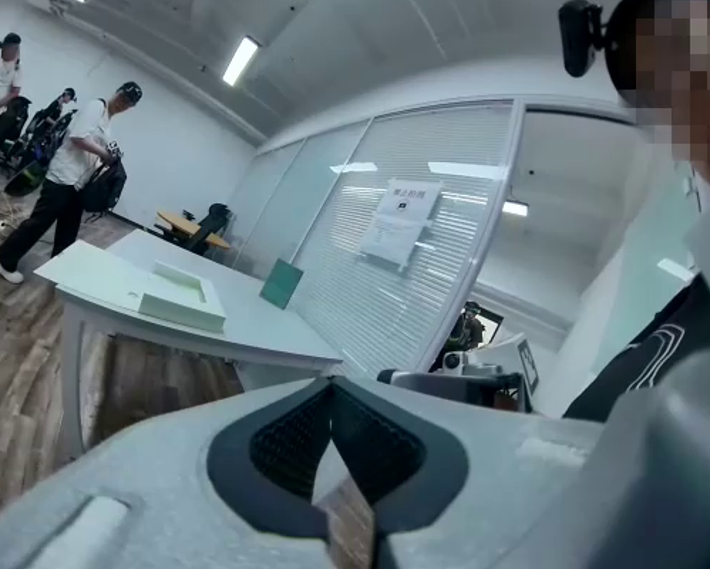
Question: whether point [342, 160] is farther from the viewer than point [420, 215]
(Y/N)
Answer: Y

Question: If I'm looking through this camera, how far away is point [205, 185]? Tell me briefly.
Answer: In camera coordinates, point [205, 185] has a depth of 11.8 feet.

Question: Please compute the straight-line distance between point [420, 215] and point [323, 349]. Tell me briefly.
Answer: From point [420, 215] to point [323, 349] it is 2.7 feet.

